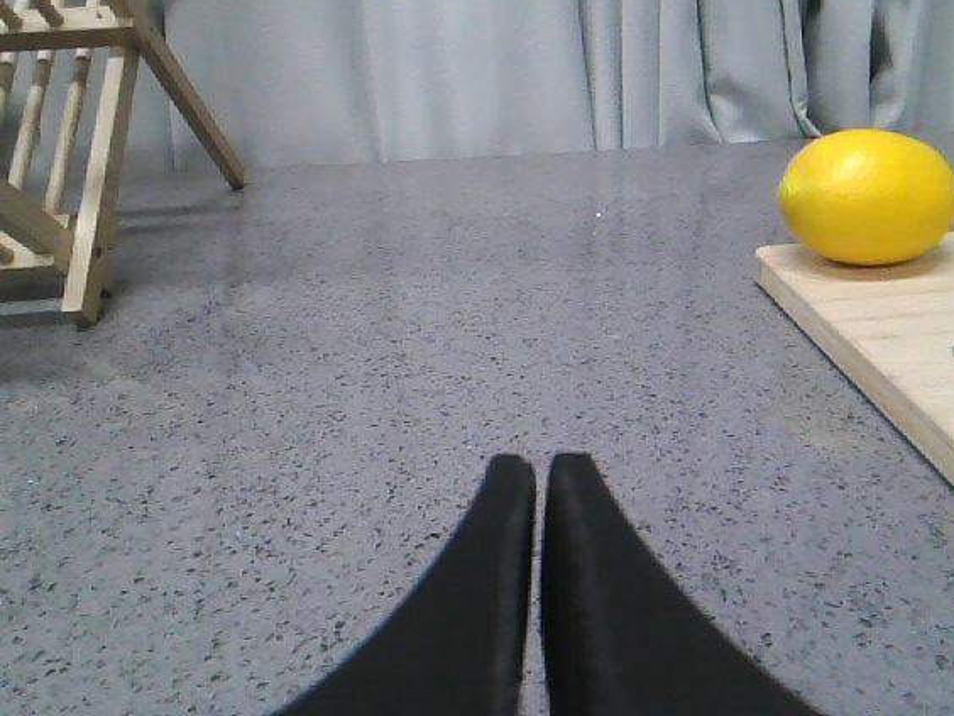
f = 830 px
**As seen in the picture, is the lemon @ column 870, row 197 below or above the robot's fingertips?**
The lemon @ column 870, row 197 appears above the robot's fingertips in the picture.

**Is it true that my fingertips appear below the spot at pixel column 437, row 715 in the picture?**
No.

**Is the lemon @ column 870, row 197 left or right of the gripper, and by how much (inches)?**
It's 5.9 in right.

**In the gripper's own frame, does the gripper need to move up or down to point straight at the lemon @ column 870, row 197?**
You'd move down.

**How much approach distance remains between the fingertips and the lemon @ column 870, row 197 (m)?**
I'd say 0.260 m.

